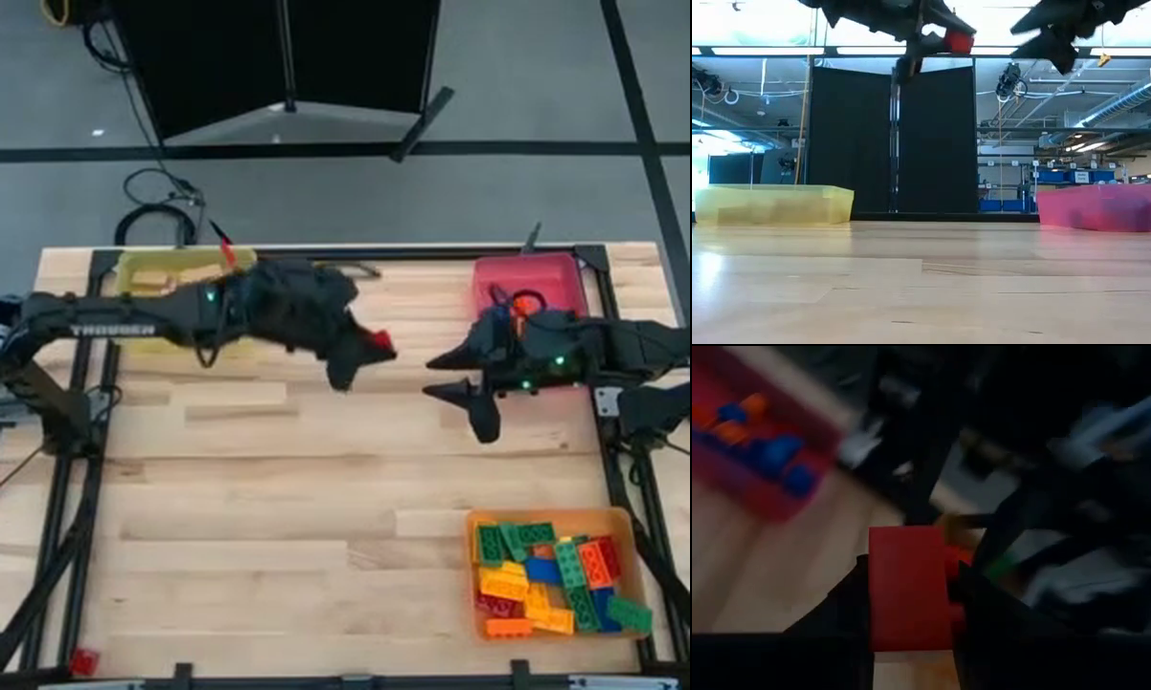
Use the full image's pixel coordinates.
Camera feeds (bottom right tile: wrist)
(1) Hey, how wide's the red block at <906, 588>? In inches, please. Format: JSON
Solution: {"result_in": 0.8}
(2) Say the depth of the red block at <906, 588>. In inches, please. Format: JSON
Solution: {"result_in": 3.0}
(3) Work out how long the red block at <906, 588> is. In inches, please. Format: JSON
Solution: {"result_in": 1.2}
